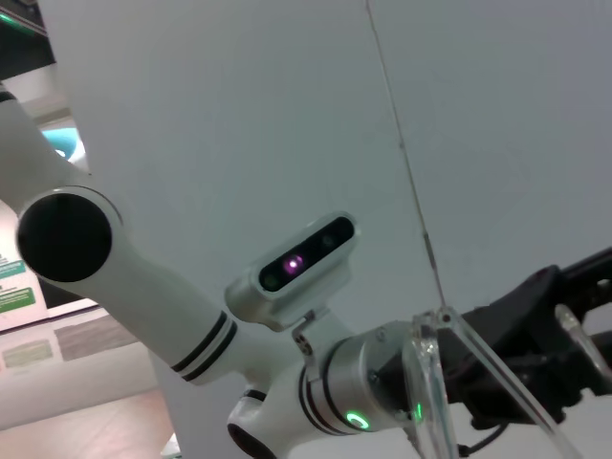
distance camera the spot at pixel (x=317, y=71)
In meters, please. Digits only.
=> 0.684
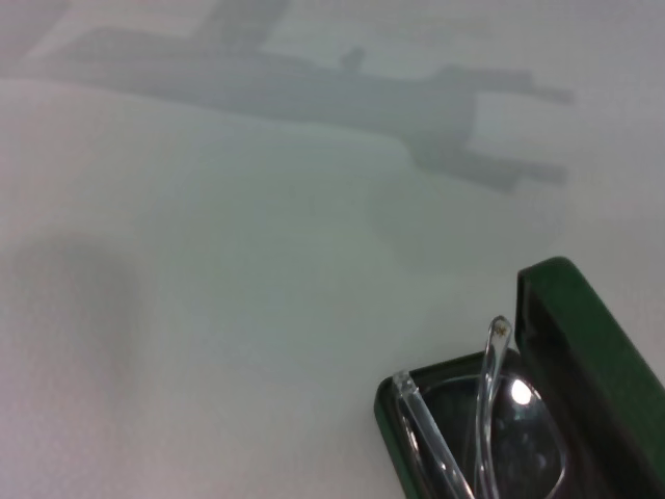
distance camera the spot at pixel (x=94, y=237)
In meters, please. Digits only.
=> 0.300
